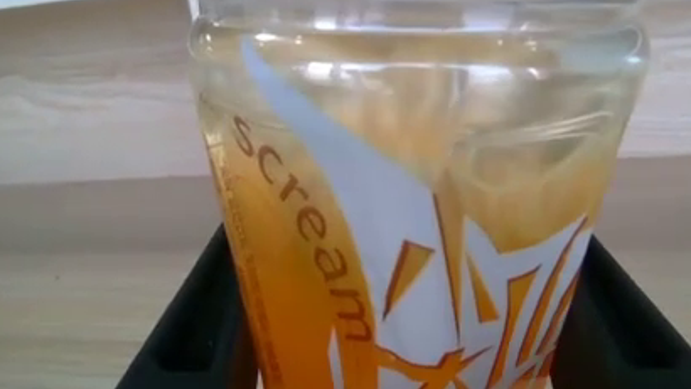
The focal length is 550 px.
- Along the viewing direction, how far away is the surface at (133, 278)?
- 35 centimeters.
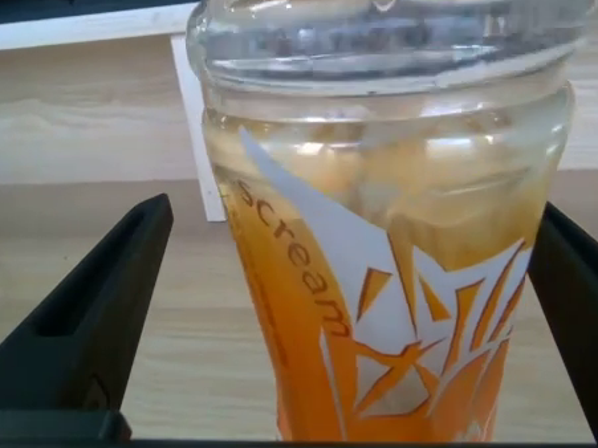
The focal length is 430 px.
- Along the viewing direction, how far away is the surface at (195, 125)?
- 36 centimeters.
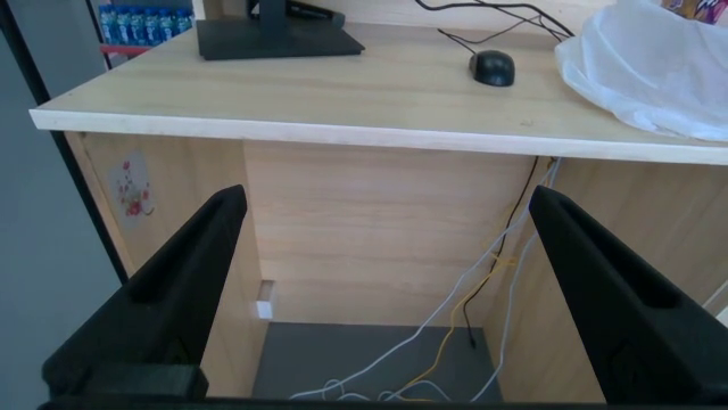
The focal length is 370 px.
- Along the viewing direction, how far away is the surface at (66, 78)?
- 164 centimeters.
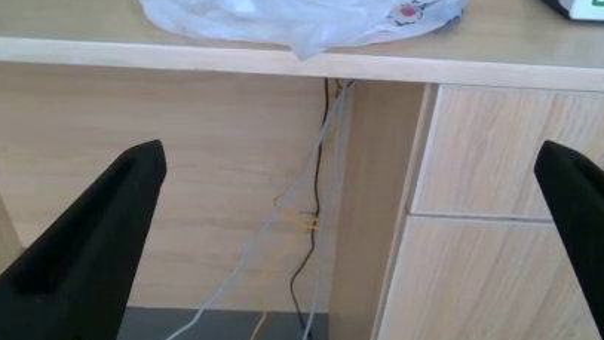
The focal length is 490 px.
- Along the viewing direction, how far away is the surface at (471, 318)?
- 54 centimeters.
